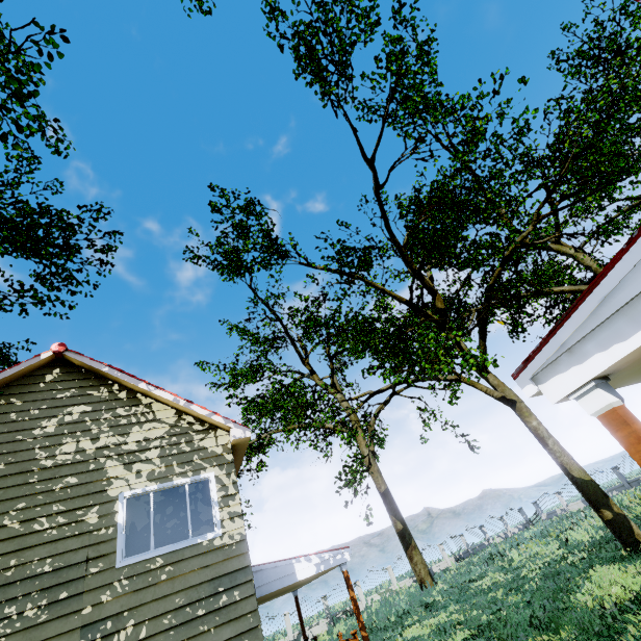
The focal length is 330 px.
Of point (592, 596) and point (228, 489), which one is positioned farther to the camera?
point (592, 596)

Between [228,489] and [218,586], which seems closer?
[218,586]

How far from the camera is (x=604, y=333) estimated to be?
2.04 meters

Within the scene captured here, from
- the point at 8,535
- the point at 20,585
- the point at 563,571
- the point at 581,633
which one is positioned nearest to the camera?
the point at 20,585

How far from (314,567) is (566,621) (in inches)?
239

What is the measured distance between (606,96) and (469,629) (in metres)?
19.0

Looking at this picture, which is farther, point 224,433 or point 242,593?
point 224,433

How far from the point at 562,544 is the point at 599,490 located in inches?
360

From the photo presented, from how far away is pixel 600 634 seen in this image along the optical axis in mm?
6566

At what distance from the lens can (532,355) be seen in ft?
7.96

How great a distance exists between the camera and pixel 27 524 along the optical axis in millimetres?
6618

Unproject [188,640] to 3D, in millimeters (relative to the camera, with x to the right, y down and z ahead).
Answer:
(-2423, 5900, 6184)

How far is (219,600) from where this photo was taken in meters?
6.67

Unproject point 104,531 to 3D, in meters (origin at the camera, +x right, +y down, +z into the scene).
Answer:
(-4.43, 4.32, 6.89)

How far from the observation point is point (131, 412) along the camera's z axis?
28.3ft

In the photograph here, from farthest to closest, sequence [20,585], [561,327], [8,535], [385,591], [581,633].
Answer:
[385,591]
[581,633]
[8,535]
[20,585]
[561,327]

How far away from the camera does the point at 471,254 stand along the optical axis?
14.8 m

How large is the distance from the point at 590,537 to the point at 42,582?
2129 cm

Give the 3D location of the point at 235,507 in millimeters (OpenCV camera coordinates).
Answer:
(-1992, 4399, 7878)

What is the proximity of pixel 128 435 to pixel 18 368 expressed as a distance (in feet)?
10.5

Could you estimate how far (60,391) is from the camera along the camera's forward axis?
8.49 meters

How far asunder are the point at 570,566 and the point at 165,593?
14.7 m

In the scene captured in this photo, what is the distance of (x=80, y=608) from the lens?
606 cm
